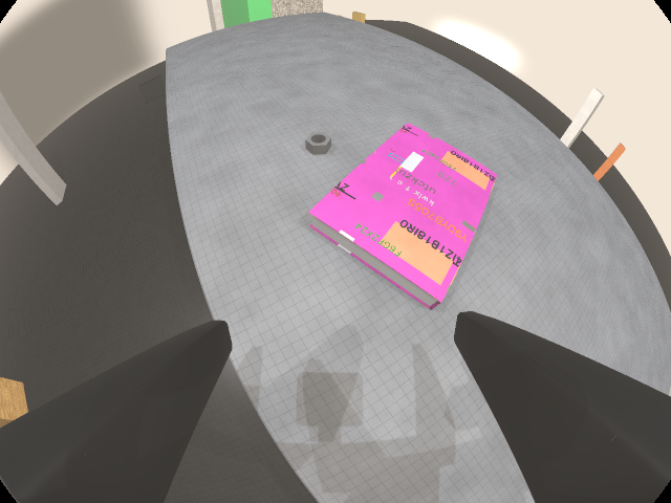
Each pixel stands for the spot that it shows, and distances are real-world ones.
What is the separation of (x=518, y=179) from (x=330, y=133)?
26.7 centimetres

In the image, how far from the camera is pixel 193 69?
426mm

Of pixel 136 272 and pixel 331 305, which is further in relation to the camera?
pixel 136 272

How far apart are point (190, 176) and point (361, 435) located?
306mm

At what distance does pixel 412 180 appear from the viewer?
229 mm

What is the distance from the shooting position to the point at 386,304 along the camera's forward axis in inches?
7.64

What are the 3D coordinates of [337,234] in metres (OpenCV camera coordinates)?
(0.001, -0.014, 0.206)

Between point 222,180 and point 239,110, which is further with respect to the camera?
point 239,110

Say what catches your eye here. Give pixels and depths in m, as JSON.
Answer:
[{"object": "book", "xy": [409, 212], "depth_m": 0.210}, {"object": "nut", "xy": [321, 147], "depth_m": 0.261}]

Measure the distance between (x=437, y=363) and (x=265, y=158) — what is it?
26.6cm

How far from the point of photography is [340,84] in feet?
1.193

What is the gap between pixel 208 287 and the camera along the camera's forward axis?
0.193 m

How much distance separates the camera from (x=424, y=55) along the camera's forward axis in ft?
1.645

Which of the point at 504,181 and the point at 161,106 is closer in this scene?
the point at 504,181

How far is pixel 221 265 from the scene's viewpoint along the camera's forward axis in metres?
0.203

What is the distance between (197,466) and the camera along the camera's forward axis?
59.8cm

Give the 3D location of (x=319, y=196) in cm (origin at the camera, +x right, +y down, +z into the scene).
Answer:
(-1.6, -5.4, 24.2)

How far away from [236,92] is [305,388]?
438 millimetres
